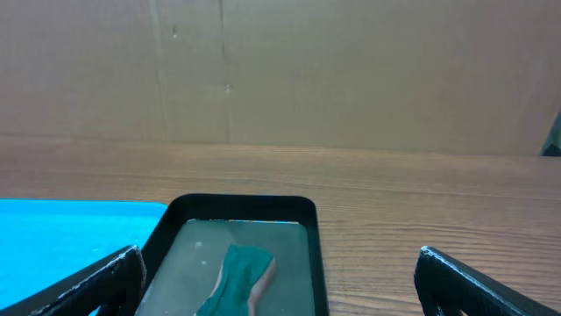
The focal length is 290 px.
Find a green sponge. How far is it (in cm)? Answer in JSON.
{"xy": [246, 273], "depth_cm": 27.9}
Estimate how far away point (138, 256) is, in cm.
9.4
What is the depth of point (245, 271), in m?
0.280
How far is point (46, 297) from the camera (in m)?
0.061
